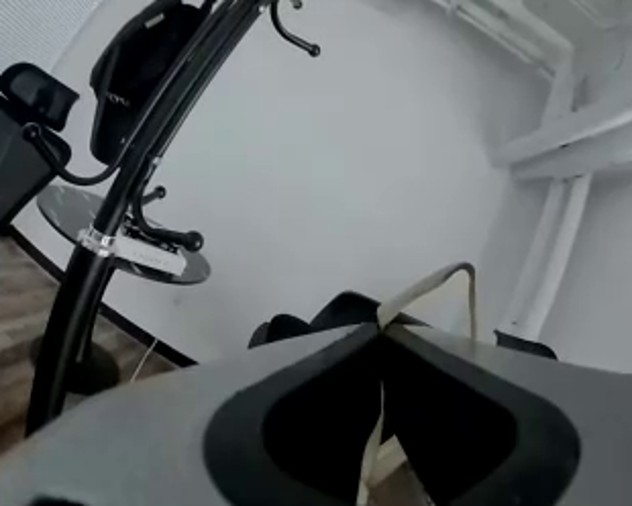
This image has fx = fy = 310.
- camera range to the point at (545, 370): 0.07 m
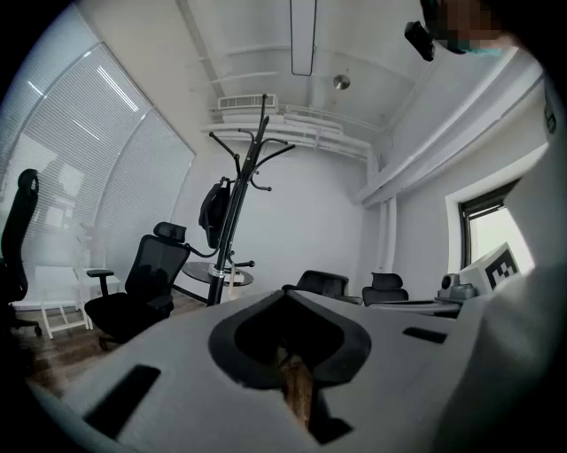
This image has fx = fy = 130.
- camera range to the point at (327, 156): 2.10 m
